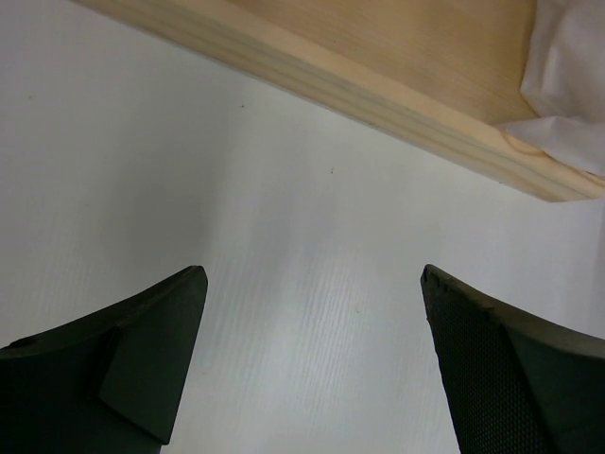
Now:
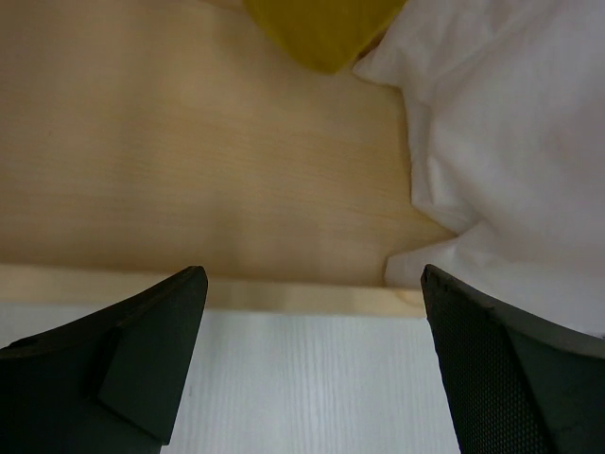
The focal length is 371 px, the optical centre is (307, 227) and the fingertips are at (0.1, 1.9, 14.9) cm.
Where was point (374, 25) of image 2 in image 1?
out of view
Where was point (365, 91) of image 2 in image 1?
out of view
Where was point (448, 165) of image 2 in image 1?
[568, 51]
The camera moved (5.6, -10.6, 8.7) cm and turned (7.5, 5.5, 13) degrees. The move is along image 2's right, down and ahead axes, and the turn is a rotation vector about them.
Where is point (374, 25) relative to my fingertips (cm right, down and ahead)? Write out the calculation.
In image 1: out of view, so can't triangulate
Estimated depth ≈ 24.1 cm
Right of the camera ≈ 4.4 cm
Down from the camera ≈ -13.3 cm
Offset = (right, down, depth) - fingertips = (4.4, -13.3, 24.1) - (0.1, 1.9, 14.9) = (4.3, -15.2, 9.2) cm
Between the fingers? no
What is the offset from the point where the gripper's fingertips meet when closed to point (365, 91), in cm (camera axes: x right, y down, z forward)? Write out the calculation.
In image 1: out of view, so can't triangulate
Estimated depth ≈ 31.5 cm
Right of the camera = (x - centre x) * depth / focal length = (365 - 307) * 31.5 / 371 = 4.9 cm
Down from the camera = (y - centre y) * depth / focal length = (91 - 227) * 31.5 / 371 = -11.5 cm
Offset = (right, down, depth) - fingertips = (4.9, -11.5, 31.5) - (0.1, 1.9, 14.9) = (4.8, -13.4, 16.6) cm
Between the fingers? no
